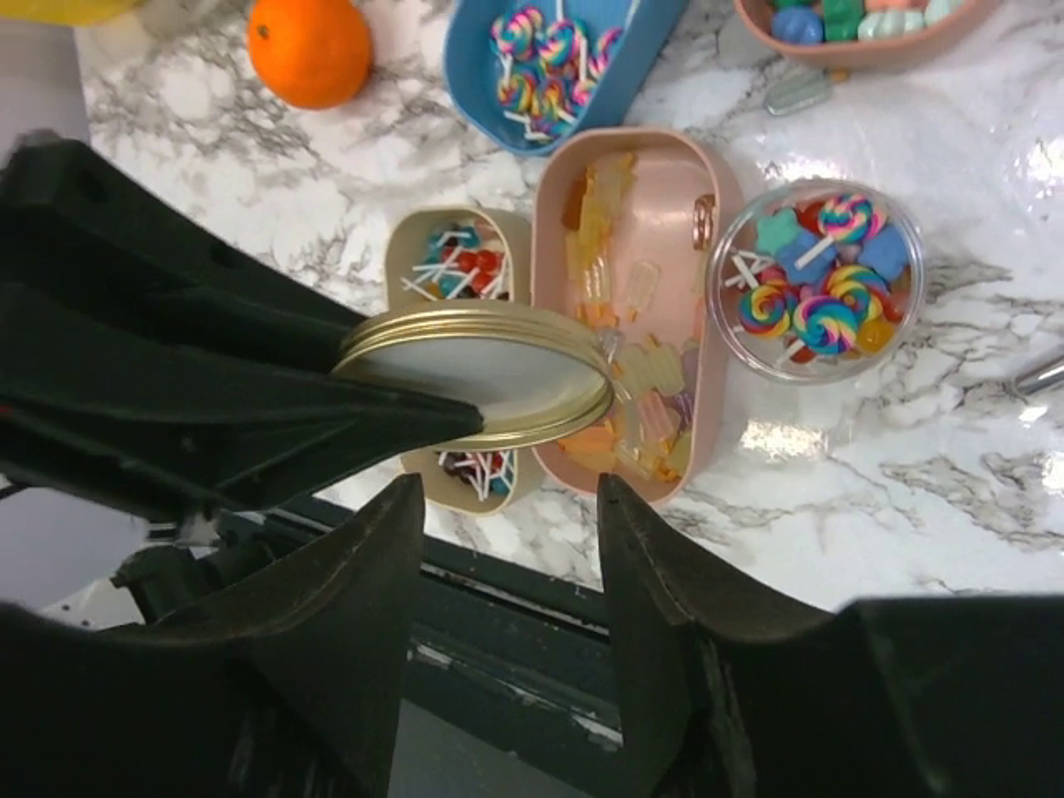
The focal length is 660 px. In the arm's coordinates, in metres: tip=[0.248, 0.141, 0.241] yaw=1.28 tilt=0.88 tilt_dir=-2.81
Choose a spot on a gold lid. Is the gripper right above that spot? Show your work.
Gold lid: at (529, 366)
Spot straight below the gripper: (783, 367)
Error right in the image ≈ -0.015 m
Error up in the image ≈ 0.024 m
Image right, in the arm's axes = (cos(yaw), sin(yaw)) = (cos(1.28), sin(1.28)) = (0.287, 0.958)
Image up, in the arm's axes = (-sin(yaw), cos(yaw)) = (-0.958, 0.287)
Move = error right × image right + error up × image up = -0.015 × (0.287, 0.958) + 0.024 × (-0.958, 0.287) = (-0.027, -0.007) m
Target = tip + move = (0.248, 0.141) + (-0.027, -0.007) = (0.221, 0.134) m
Distance to move = √((-0.027)² + (-0.007)²) = 0.028 m
Lined up (within 0.02 m)? 0.028 ≥ 0.02, so no
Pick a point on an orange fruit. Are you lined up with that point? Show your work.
Orange fruit: at (308, 45)
Spot straight below the gripper: (783, 367)
Error right in the image ≈ -0.270 m
Error up in the image ≈ 0.187 m
Image right, in the arm's axes = (cos(yaw), sin(yaw)) = (cos(1.28), sin(1.28)) = (0.287, 0.958)
Image up, in the arm's axes = (-sin(yaw), cos(yaw)) = (-0.958, 0.287)
Move = error right × image right + error up × image up = -0.270 × (0.287, 0.958) + 0.187 × (-0.958, 0.287) = (-0.257, -0.205) m
Target = tip + move = (0.248, 0.141) + (-0.257, -0.205) = (-0.009, -0.064) m
Distance to move = √((-0.257)² + (-0.205)²) = 0.329 m
Lined up (within 0.02 m)? 0.329 ≥ 0.02, so no
